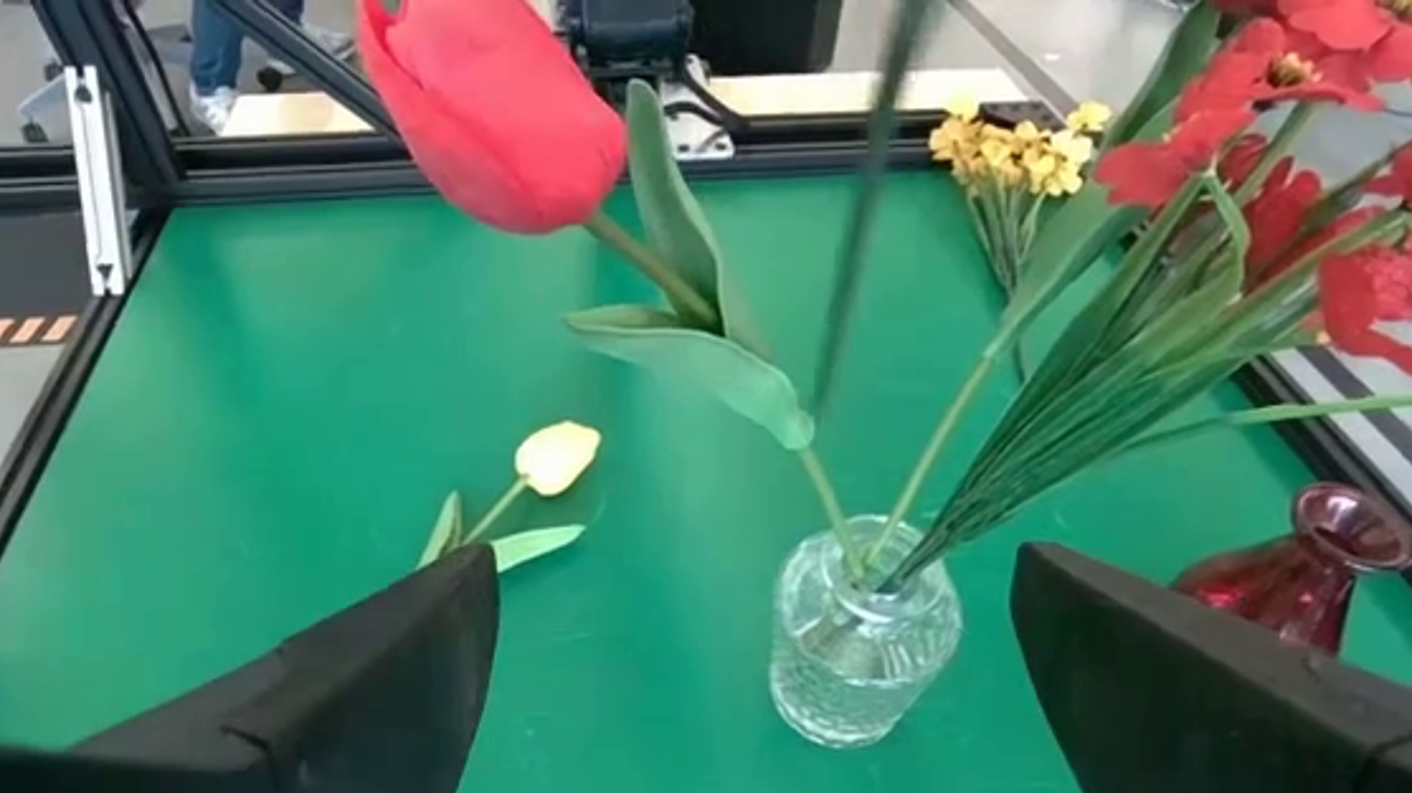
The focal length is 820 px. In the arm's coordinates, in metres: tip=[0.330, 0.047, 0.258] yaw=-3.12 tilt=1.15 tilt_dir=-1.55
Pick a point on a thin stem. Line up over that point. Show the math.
Thin stem: at (515, 490)
Spot straight below the gripper: below the image
Offset right in the image ≈ -0.095 m
Offset up in the image ≈ 0.240 m
Image right, in the arm's axes = (cos(yaw), sin(yaw)) = (cos(-3.12), sin(-3.12)) = (-1.000, -0.022)
Image up, in the arm's axes = (-sin(yaw), cos(yaw)) = (0.022, -1.000)
Move = offset right × image right + offset up × image up = -0.095 × (-1.000, -0.022) + 0.240 × (0.022, -1.000) = (0.100, -0.238) m
New position = tip + move = (0.330, 0.047) + (0.100, -0.238) = (0.430, -0.191) m
Length of the move = √(0.100² + (-0.238)²) = 0.258 m
Lined up before moving (within 0.02 m)? 0.258 ≥ 0.02, so no
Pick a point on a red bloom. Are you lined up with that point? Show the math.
Red bloom: at (1147, 168)
Spot straight below the gripper: below the image
Offset right in the image ≈ 0.090 m
Offset up in the image ≈ 0.099 m
Image right, in the arm's axes = (cos(yaw), sin(yaw)) = (cos(-3.12), sin(-3.12)) = (-1.000, -0.022)
Image up, in the arm's axes = (-sin(yaw), cos(yaw)) = (0.022, -1.000)
Move = offset right × image right + offset up × image up = 0.090 × (-1.000, -0.022) + 0.099 × (0.022, -1.000) = (-0.088, -0.101) m
New position = tip + move = (0.330, 0.047) + (-0.088, -0.101) = (0.242, -0.054) m
Length of the move = √((-0.088)² + (-0.101)²) = 0.134 m
Lined up (within 0.02 m)? 0.134 ≥ 0.02, so no
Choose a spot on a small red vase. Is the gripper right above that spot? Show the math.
Small red vase: at (1283, 581)
Spot straight below the gripper: below the image
Offset right in the image ≈ 0.246 m
Offset up in the image ≈ 0.138 m
Image right, in the arm's axes = (cos(yaw), sin(yaw)) = (cos(-3.12), sin(-3.12)) = (-1.000, -0.022)
Image up, in the arm's axes = (-sin(yaw), cos(yaw)) = (0.022, -1.000)
Move = offset right × image right + offset up × image up = 0.246 × (-1.000, -0.022) + 0.138 × (0.022, -1.000) = (-0.243, -0.143) m
New position = tip + move = (0.330, 0.047) + (-0.243, -0.143) = (0.087, -0.096) m
Length of the move = √((-0.243)² + (-0.143)²) = 0.282 m
Lined up (within 0.02 m)? 0.282 ≥ 0.02, so no
